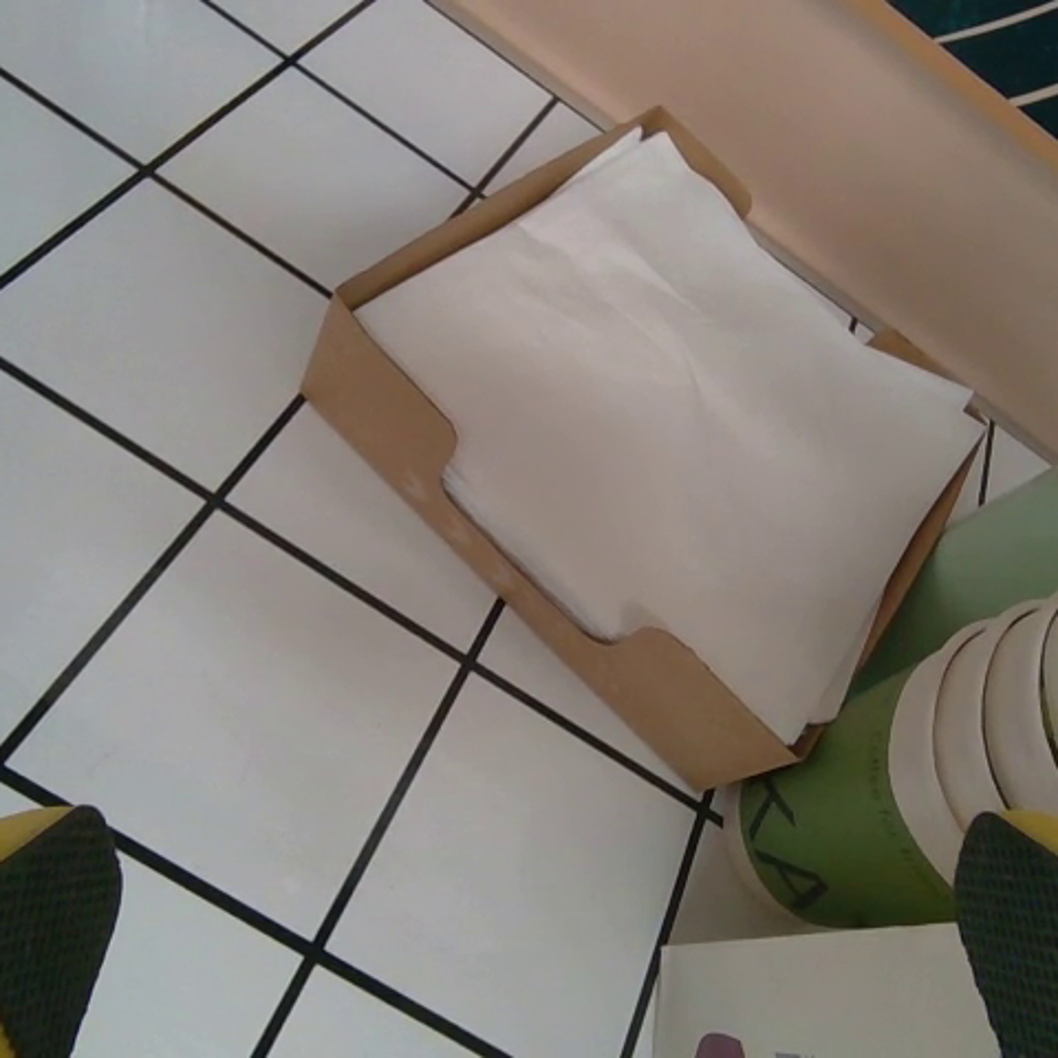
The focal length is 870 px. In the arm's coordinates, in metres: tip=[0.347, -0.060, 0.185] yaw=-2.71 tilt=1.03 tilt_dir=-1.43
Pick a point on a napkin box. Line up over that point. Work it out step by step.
Napkin box: pixel (649, 673)
Going straight down, the gripper lands at: (254, 943)
Gap right in the image ≈ 0.107 m
Gap up in the image ≈ 0.081 m
Image right, in the arm's axes = (cos(yaw), sin(yaw)) = (cos(-2.71), sin(-2.71)) = (-0.908, -0.418)
Image up, in the arm's axes = (-sin(yaw), cos(yaw)) = (0.418, -0.908)
Move = gap right × image right + gap up × image up = 0.107 × (-0.908, -0.418) + 0.081 × (0.418, -0.908) = (-0.063, -0.118) m
Goal = tip + move = (0.347, -0.060) + (-0.063, -0.118) = (0.284, -0.178) m
Length of the move = √((-0.063)² + (-0.118)²) = 0.134 m
Already lined up (within 0.02 m)? 0.134 ≥ 0.02, so no
